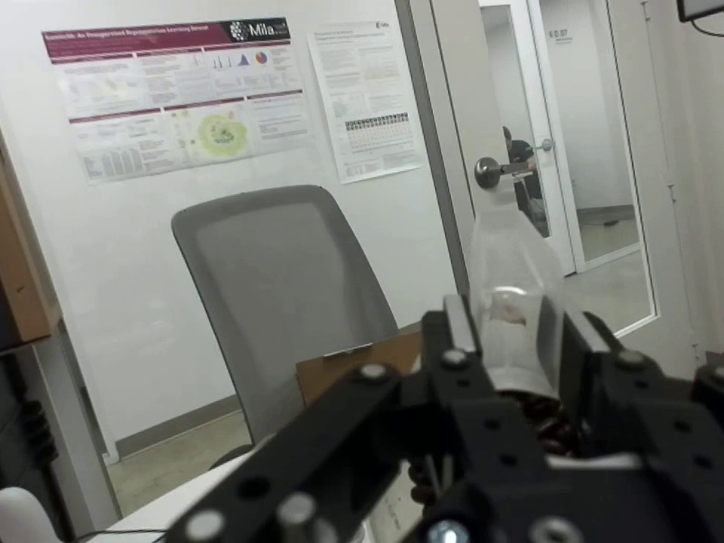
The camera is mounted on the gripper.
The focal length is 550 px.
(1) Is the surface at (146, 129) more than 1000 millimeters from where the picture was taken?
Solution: Yes
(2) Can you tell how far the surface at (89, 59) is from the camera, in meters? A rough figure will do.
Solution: About 2.14 meters
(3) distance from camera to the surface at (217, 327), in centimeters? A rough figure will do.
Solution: About 106 centimeters
